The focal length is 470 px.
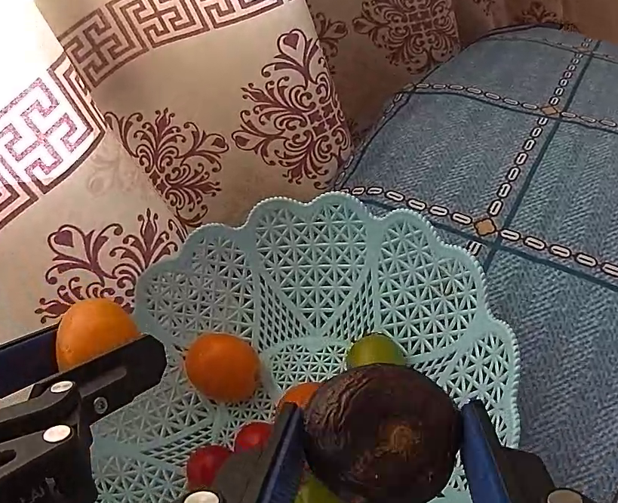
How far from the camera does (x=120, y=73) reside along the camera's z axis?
304 mm

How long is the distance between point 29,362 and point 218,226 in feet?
0.439

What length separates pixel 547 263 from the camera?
23.2 centimetres

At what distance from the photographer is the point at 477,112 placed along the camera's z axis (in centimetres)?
32.9

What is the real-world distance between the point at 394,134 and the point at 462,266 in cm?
17.4

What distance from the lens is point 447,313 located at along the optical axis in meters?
0.205

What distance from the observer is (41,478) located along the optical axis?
7.9cm

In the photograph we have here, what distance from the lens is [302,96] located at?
1.046ft

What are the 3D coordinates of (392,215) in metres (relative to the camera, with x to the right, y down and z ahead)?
(0.040, -0.018, 0.225)

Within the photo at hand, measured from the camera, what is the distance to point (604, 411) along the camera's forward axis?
0.174m

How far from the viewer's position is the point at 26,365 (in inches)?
6.06

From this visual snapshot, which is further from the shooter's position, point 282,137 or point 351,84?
point 351,84

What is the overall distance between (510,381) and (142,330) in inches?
7.74

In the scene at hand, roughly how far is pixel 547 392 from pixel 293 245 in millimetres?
155

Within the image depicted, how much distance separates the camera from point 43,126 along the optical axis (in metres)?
0.187

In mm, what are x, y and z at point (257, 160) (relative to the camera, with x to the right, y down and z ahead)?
(-42, -73, 368)

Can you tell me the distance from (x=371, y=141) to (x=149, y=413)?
0.247 meters

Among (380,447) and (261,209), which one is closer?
(380,447)

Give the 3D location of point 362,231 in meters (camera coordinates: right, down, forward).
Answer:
(0.028, -0.010, 0.240)

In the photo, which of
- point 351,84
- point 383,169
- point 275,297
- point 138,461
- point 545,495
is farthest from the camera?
point 351,84

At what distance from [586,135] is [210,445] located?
31.0cm

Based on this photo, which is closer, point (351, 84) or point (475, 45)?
point (475, 45)

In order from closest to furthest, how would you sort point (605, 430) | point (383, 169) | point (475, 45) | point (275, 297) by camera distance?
point (605, 430), point (275, 297), point (383, 169), point (475, 45)
